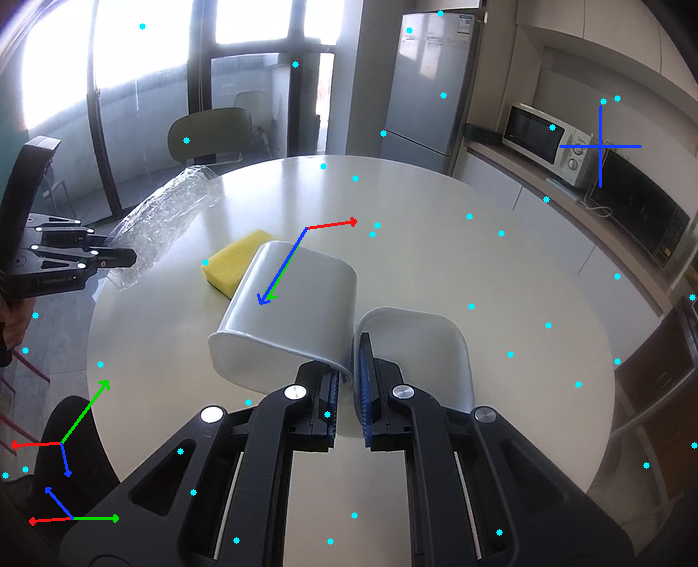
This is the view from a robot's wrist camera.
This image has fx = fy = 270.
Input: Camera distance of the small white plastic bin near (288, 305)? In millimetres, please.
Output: 115 millimetres
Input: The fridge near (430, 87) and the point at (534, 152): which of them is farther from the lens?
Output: The fridge near (430, 87)
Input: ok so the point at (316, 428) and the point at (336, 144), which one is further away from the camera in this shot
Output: The point at (336, 144)
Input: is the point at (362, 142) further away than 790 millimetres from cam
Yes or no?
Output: Yes
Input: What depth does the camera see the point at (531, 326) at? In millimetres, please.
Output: 271 millimetres
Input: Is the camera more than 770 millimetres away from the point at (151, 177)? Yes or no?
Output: Yes
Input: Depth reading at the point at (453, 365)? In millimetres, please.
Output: 142 millimetres
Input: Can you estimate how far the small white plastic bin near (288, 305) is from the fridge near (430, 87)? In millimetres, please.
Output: 1349 millimetres
